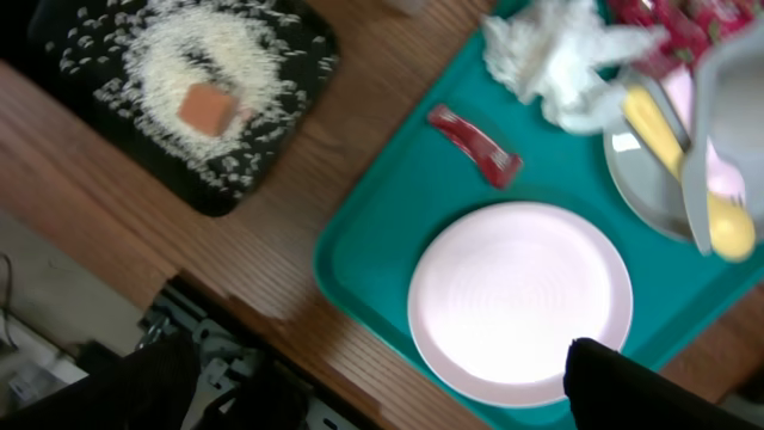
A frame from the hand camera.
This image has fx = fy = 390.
Left or right in the image: which way should the teal tray at (423, 185) be moved to line up with the gripper? left
Compared with the yellow plastic spoon at (731, 222), is the teal tray at (423, 185) further right or left in the photo? left
